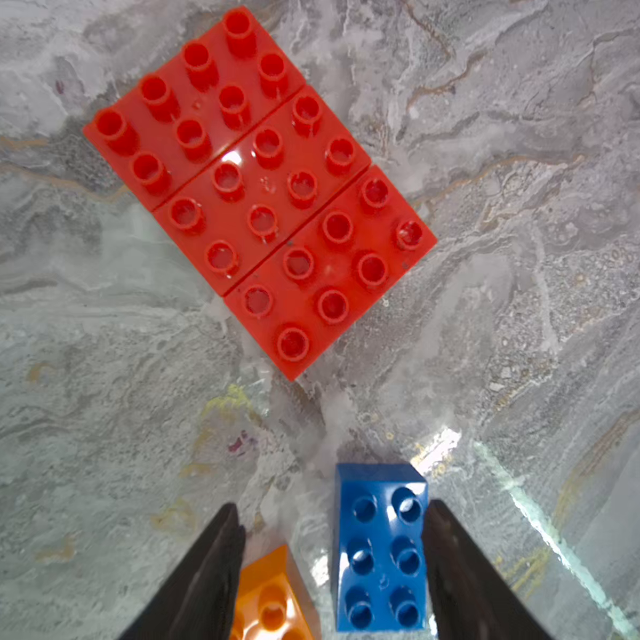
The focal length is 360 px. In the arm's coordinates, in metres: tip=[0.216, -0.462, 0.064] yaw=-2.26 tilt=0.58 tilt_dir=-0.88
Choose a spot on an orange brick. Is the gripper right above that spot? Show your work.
Orange brick: pixel (270, 598)
Going straight down, the gripper lands at: (319, 460)
Offset right in the image ≈ -0.019 m
Offset up in the image ≈ -0.039 m
Image right, in the arm's axes = (cos(yaw), sin(yaw)) = (cos(-2.26), sin(-2.26)) = (-0.636, -0.772)
Image up, in the arm's axes = (-sin(yaw), cos(yaw)) = (0.772, -0.636)
Move = offset right × image right + offset up × image up = -0.019 × (-0.636, -0.772) + (-0.039) × (0.772, -0.636) = (-0.018, 0.039) m
Goal = tip + move = (0.216, -0.462) + (-0.018, 0.039) = (0.198, -0.423) m
Distance to move = √((-0.018)² + 0.039²) = 0.043 m
Lined up (within 0.02 m)? 0.043 ≥ 0.02, so no
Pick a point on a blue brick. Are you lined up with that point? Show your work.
Blue brick: pixel (380, 549)
Going straight down, the gripper lands at: (319, 460)
Offset right in the image ≈ 0.020 m
Offset up in the image ≈ -0.025 m
Image right, in the arm's axes = (cos(yaw), sin(yaw)) = (cos(-2.26), sin(-2.26)) = (-0.636, -0.772)
Image up, in the arm's axes = (-sin(yaw), cos(yaw)) = (0.772, -0.636)
Move = offset right × image right + offset up × image up = 0.020 × (-0.636, -0.772) + (-0.025) × (0.772, -0.636) = (-0.032, 0.000) m
Goal = tip + move = (0.216, -0.462) + (-0.032, 0.000) = (0.184, -0.462) m
Distance to move = √((-0.032)² + 0.000²) = 0.032 m
Lined up (within 0.02 m)? 0.032 ≥ 0.02, so no
